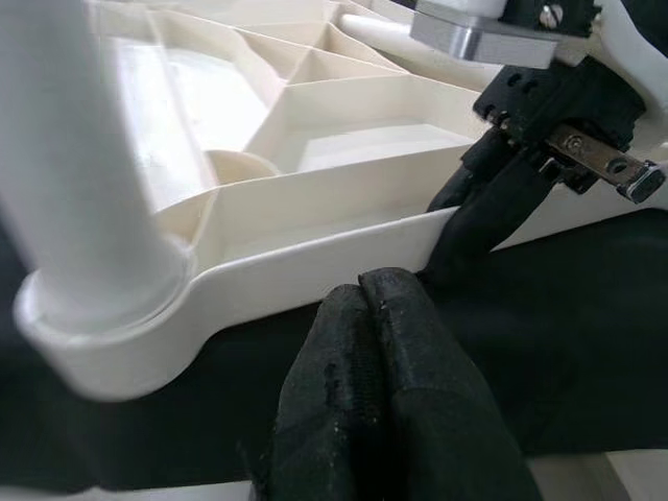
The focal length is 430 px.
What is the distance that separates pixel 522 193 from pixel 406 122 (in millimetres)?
198

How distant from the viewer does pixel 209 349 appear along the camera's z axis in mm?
193

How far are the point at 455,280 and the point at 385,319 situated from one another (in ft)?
0.552

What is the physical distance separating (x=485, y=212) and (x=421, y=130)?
180 mm

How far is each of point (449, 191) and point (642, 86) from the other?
88 mm

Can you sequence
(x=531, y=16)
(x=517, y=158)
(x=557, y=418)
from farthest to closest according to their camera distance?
(x=557, y=418) → (x=517, y=158) → (x=531, y=16)

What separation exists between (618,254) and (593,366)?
0.080 m

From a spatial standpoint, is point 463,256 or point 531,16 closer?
point 531,16

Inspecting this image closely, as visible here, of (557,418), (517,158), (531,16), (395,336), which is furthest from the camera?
(557,418)

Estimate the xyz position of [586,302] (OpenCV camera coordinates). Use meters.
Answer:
(0.143, 0.031, 0.244)

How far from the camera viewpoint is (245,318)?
19.8 centimetres

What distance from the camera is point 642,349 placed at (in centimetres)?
24.3

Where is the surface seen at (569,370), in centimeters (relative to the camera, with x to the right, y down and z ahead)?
(13.3, 6.9, 24.2)

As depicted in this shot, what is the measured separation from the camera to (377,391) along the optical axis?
0.062 m

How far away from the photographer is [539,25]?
13.5 cm

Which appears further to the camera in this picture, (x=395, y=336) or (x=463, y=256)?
(x=463, y=256)

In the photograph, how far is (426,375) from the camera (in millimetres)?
61

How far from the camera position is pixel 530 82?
0.174 metres

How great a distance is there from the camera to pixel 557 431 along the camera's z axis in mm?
265

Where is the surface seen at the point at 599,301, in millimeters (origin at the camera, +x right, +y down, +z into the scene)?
(152, 30, 245)

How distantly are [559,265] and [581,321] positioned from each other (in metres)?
0.039

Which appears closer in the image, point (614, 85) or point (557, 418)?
point (614, 85)

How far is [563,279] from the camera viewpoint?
0.255 m
